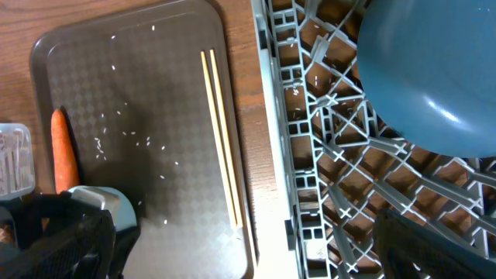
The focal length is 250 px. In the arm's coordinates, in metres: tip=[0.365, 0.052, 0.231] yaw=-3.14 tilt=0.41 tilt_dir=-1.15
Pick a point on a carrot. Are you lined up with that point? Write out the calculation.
Carrot: at (64, 159)
Spot straight below the gripper: (273, 168)
Gap right in the image ~ -0.310 m
Gap up in the image ~ -0.013 m (measured in the arm's xy plane; from this camera angle, the point appears above the landing spot)
Image right, in the arm's axes = (cos(yaw), sin(yaw)) = (cos(-3.14), sin(-3.14)) = (-1.000, -0.002)
Image up, in the arm's axes = (-sin(yaw), cos(yaw)) = (0.002, -1.000)
Move = gap right * image right + gap up * image up = -0.310 * (-1.000, -0.002) + (-0.013) * (0.002, -1.000) = (0.310, 0.014) m
Goal = tip + move = (0.365, 0.052) + (0.310, 0.014) = (0.675, 0.066) m
Distance to move = sqrt(0.310**2 + 0.014**2) = 0.310 m
Lined up (within 0.02 m)? 0.310 >= 0.02, so no
